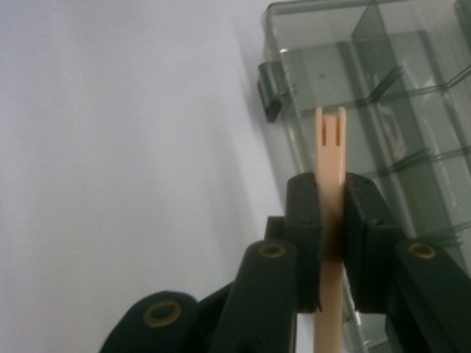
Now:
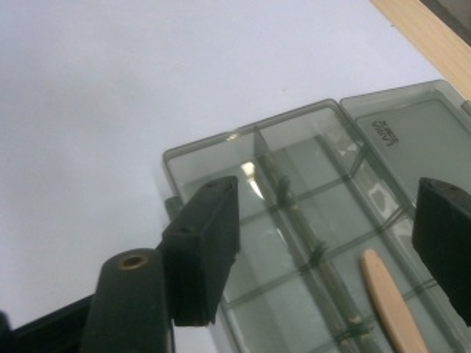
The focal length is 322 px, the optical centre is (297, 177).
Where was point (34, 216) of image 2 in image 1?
[106, 51]
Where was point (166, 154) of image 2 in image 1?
[271, 7]
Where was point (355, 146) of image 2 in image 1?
[468, 52]
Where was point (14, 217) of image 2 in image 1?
[84, 48]
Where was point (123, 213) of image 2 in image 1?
[202, 70]
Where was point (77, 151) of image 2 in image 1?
out of view
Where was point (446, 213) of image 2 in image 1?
on the gripper
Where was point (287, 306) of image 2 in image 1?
hidden
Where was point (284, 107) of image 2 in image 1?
out of view
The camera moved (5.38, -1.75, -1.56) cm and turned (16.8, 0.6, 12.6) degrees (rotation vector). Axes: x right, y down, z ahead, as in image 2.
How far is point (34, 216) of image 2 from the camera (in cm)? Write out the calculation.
Same point in image 1: (106, 51)
Lens distortion: small
Corrected for the turn = (106, 51) rotated by (-16.8, -0.6, -12.6) degrees = (99, 192)
Shift in x = 99 − 34 = 65 px
Pixels from centre = 99 − 297 = -198 px
Depth = (focal length × move right − pixels from centre × move ahead) / shift = (322 × 5.38 − (-198) × (-1.56)) / 65 = (1732.36 − 308.88) / 65 = 1423.48 / 65 = 21.9 cm
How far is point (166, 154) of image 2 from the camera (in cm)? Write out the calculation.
Same point in image 1: (271, 7)
Lens distortion: small
Corrected for the turn = (271, 7) rotated by (-16.8, -0.6, -12.6) degrees = (247, 122)
Shift in x = 247 − 166 = 81 px
Pixels from centre = 247 − 297 = -50 px
Depth = (focal length × move right − pixels from centre × move ahead) / shift = (322 × 5.38 − (-50) × (-1.56)) / 81 = (1732.36 − 78) / 81 = 1654.36 / 81 = 20.4 cm
